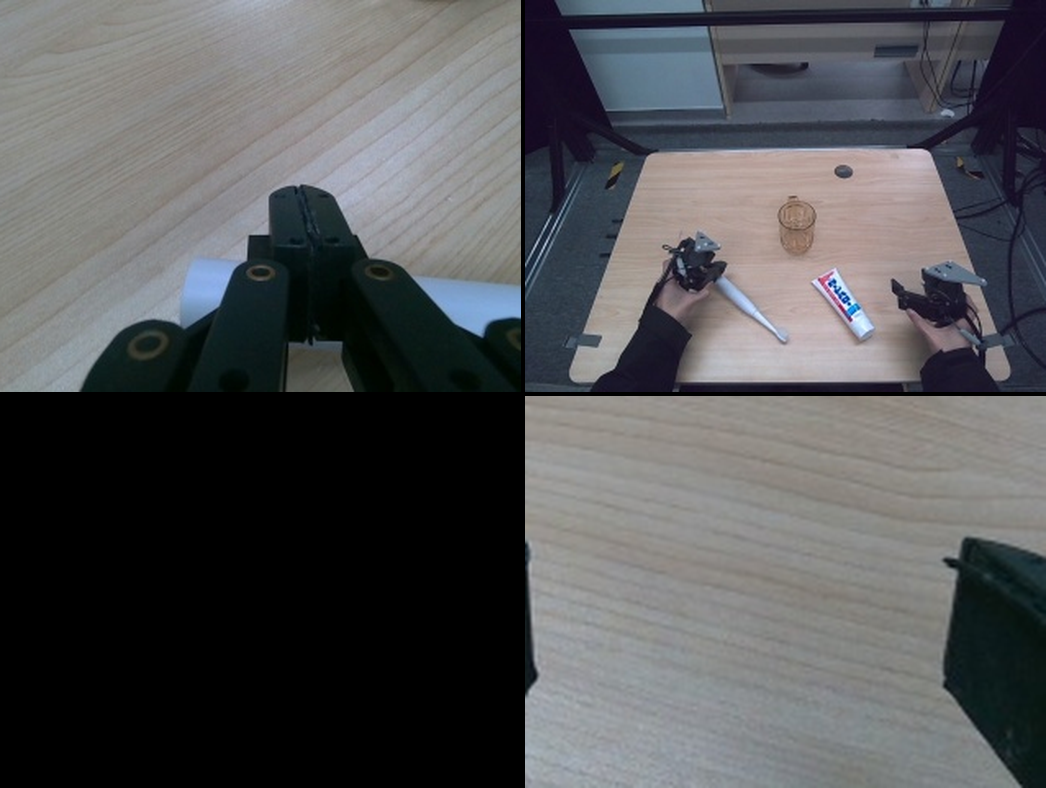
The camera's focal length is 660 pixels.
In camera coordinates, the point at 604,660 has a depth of 16 cm.
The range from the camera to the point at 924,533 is 18 cm.
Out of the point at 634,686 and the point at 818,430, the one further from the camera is the point at 818,430.
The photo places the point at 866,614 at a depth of 17 cm.
